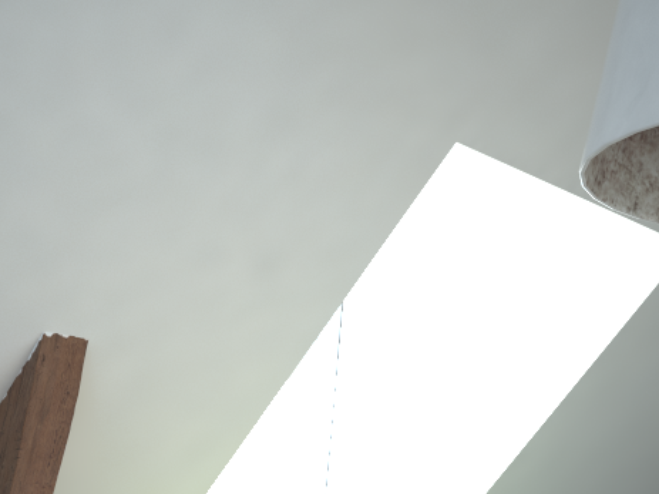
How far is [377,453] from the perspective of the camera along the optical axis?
563cm

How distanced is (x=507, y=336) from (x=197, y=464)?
67.3 inches

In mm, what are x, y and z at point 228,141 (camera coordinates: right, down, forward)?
(-270, -279, 3373)

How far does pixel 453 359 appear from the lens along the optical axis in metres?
5.47

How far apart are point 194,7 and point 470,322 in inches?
107

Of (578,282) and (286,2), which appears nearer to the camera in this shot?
(286,2)

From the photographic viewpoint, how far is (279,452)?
2729cm

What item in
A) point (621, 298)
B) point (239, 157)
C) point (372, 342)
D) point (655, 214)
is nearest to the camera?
point (655, 214)

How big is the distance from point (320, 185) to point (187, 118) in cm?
55

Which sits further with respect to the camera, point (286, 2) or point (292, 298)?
point (292, 298)

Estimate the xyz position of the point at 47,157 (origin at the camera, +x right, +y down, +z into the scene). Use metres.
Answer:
(-0.70, -0.22, 3.09)

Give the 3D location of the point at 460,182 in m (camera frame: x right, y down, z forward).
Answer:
(0.43, -0.21, 4.27)

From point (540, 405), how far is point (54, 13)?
293cm

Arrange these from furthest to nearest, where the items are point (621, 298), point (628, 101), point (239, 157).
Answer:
point (621, 298), point (239, 157), point (628, 101)

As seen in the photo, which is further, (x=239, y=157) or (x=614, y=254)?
(x=614, y=254)

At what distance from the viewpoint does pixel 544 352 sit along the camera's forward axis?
517cm

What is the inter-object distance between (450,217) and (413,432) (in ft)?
4.01

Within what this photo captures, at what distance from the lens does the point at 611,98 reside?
176 centimetres

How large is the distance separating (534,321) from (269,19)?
242 centimetres

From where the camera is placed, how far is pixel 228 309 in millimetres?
3754

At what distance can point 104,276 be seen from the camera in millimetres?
3421

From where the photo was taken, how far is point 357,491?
18.6 feet

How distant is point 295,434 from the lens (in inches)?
527
